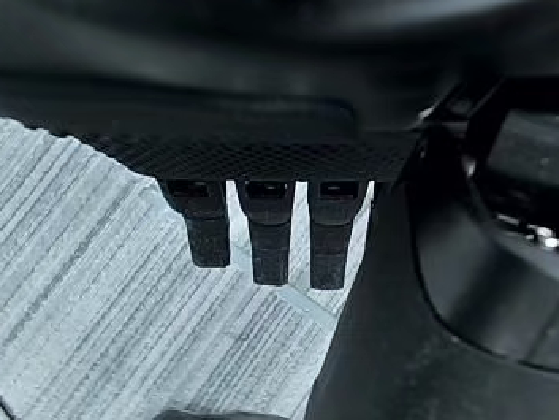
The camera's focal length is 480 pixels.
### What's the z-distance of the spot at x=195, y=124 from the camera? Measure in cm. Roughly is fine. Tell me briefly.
The spot at x=195, y=124 is at a depth of 7 cm.

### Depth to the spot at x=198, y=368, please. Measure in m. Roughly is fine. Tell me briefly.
The spot at x=198, y=368 lies at roughly 0.52 m from the camera.

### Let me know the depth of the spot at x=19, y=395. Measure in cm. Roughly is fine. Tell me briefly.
The distance between the lens and the spot at x=19, y=395 is 51 cm.

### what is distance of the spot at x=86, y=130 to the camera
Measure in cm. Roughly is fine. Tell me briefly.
Along the camera's viewing axis, the spot at x=86, y=130 is 7 cm out.

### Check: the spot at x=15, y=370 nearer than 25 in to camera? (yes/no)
Yes.

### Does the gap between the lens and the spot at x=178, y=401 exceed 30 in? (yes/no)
No.

